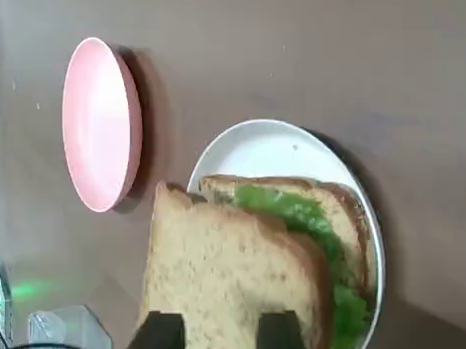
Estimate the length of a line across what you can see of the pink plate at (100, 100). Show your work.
True span ≈ 19.1 cm
Edge pixels: (102, 41), (102, 211)
Span in pixels = 211 − 41 = 170 px
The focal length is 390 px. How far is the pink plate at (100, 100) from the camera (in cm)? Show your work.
Depth = focal length × true span ÷ span in pixels = 390 × 19.1 ÷ 170 = 43.8 cm
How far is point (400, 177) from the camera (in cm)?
21.0
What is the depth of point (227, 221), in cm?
22.4
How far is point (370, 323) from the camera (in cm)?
21.0
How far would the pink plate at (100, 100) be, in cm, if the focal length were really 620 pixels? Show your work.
Depth = focal length × true span ÷ span in pixels = 620 × 19.1 ÷ 170 = 69.7 cm
